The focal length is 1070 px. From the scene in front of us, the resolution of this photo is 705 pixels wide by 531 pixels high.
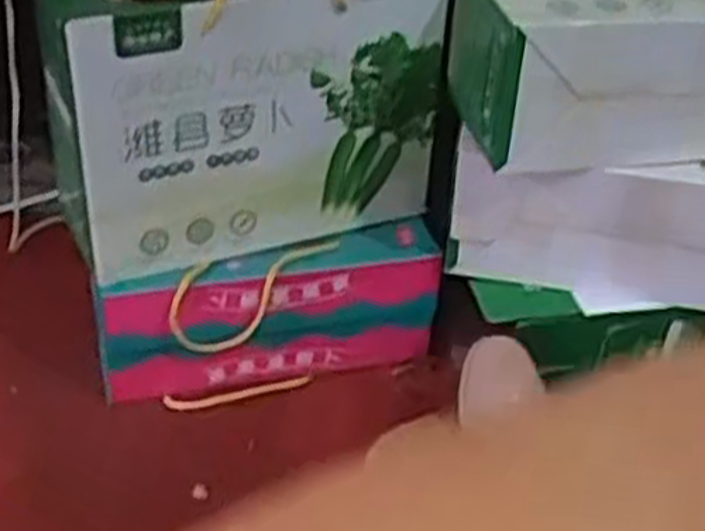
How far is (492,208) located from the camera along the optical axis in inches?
38.92

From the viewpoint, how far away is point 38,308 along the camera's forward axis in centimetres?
113.6

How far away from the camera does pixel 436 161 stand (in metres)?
1.089

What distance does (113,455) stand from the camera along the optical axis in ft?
3.410

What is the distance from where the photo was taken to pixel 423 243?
1.095m

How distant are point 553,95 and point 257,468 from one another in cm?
44.6

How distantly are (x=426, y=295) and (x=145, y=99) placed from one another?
34.1 centimetres

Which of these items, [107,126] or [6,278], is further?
[6,278]

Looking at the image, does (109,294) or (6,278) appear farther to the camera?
(6,278)

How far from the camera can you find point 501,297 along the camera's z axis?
1.049 meters

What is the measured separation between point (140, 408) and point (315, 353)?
0.182 meters

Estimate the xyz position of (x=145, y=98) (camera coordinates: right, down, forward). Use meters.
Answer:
(-0.174, -0.141, 0.913)

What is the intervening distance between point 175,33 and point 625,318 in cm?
49.5

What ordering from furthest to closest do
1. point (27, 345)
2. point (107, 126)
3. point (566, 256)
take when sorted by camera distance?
1. point (27, 345)
2. point (566, 256)
3. point (107, 126)

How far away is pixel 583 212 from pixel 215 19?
0.371 m

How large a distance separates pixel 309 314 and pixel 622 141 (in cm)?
34.5

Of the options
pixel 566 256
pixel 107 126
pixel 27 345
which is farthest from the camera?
pixel 27 345

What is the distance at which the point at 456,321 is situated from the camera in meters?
1.079

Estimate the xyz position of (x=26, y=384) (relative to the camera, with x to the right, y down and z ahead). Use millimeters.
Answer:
(-326, 119, 1082)

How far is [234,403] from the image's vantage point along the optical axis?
3.583ft

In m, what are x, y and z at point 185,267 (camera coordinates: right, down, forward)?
(-0.157, 0.002, 1.016)

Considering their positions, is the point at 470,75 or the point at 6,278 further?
the point at 6,278

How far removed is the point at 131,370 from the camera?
1059 mm
